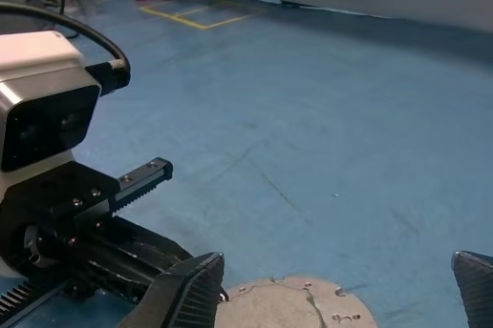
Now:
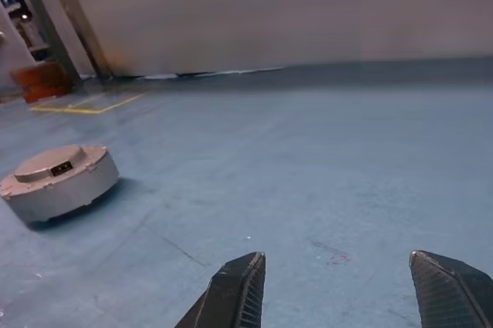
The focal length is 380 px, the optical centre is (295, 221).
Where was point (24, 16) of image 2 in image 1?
out of view
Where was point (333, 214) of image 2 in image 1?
[415, 192]
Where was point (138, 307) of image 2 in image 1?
[239, 230]
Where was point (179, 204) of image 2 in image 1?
[277, 146]
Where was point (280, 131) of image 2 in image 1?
[378, 93]
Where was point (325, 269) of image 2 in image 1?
[398, 239]
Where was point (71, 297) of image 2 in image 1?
[185, 207]
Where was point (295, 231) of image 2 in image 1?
[378, 198]
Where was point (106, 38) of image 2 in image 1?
out of view
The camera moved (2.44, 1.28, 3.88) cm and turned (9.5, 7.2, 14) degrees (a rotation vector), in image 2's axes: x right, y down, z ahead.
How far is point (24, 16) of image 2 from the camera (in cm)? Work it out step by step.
In image 1: out of view, so can't triangulate
Estimated depth ≈ 85.6 cm
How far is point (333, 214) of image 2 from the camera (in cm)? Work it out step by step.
In image 1: (415, 192)
Lens distortion: small
Corrected for the turn = (415, 192) rotated by (-9.5, -7.2, -14) degrees = (362, 233)
Disparity in x = 362 - 333 = 29 px
Pixels from centre = 362 - 295 = 67 px
Depth = (focal length · move right - pixels from centre · move ahead) / disparity = (380 · 2.44 - 67 · 3.88) / 29 = (927.2 - 259.96) / 29 = 667.24 / 29 = 23.0 cm
